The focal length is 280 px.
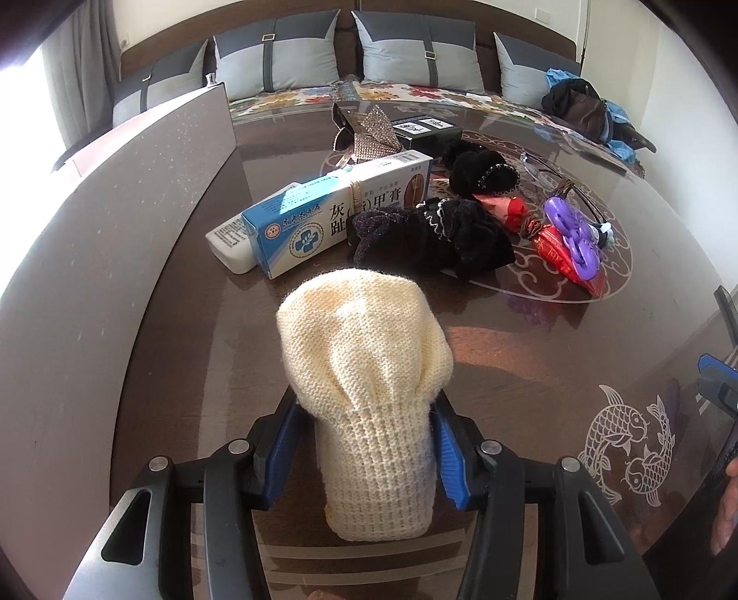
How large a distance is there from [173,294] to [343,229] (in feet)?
0.415

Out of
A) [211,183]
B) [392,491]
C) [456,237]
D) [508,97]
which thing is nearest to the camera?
[392,491]

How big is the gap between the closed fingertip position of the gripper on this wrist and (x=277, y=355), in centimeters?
4.8

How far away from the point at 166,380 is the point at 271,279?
8.8 cm

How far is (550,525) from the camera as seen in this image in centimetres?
4.8

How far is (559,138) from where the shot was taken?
42.0cm

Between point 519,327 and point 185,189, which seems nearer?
point 519,327

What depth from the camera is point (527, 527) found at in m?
0.089

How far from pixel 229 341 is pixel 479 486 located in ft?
0.455

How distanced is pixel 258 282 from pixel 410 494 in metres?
0.145

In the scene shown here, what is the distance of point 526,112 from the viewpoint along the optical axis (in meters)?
0.819

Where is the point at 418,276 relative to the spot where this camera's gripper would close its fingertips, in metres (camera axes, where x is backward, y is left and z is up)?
(-0.040, -0.035, 0.062)

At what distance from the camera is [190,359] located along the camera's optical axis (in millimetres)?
139

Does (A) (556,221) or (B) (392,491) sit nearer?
(B) (392,491)

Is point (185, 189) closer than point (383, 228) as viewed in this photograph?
No

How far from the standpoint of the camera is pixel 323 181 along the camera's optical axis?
0.514 feet

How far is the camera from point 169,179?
0.174 meters

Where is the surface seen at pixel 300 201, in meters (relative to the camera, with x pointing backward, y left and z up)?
(-0.143, 0.033, 0.065)

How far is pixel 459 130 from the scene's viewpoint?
10.48 inches

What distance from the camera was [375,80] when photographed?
2.892ft

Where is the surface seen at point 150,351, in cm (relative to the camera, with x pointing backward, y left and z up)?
(-14.1, 13.2, -2.0)

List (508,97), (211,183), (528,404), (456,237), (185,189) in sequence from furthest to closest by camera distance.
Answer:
(508,97) → (211,183) → (185,189) → (456,237) → (528,404)

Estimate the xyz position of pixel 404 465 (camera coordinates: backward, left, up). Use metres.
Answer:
(-0.085, -0.014, -0.048)

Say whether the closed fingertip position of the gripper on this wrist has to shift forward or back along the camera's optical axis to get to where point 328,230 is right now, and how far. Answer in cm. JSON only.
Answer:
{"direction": "forward", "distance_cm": 3.9}

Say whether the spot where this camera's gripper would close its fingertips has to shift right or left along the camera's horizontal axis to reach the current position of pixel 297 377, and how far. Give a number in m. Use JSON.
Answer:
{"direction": "left", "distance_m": 0.021}

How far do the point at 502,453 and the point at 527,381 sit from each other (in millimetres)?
76

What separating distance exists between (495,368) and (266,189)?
0.239 metres
